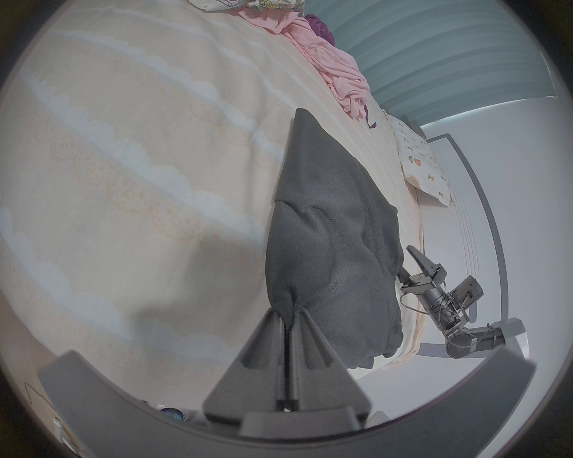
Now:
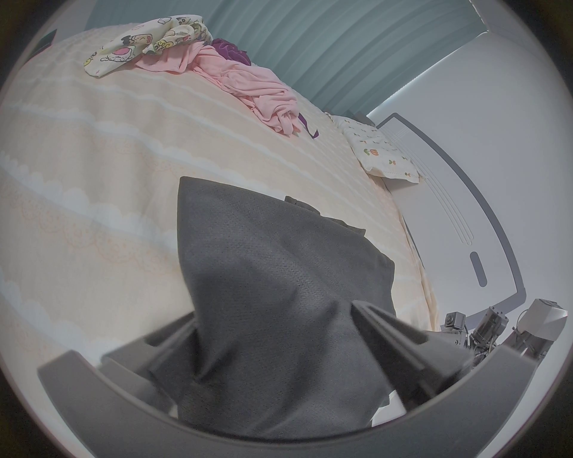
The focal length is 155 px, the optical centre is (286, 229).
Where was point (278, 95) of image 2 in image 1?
[355, 82]
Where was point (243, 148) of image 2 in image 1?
[323, 113]
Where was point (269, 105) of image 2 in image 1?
[345, 87]
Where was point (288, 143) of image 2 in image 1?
[351, 124]
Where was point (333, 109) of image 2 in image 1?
[390, 109]
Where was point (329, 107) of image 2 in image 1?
[387, 106]
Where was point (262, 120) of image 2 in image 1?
[336, 97]
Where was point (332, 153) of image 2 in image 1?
[382, 147]
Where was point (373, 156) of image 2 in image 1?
[415, 165]
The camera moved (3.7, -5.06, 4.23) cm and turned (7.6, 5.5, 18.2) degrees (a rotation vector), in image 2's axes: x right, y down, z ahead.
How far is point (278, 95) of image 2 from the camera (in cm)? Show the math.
In image 1: (355, 82)
Lens distortion: too large to triangulate
Estimated depth ≈ 23.9 cm
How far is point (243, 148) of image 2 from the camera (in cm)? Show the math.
In image 1: (323, 113)
Lens distortion: too large to triangulate
Estimated depth ≈ 17.9 cm
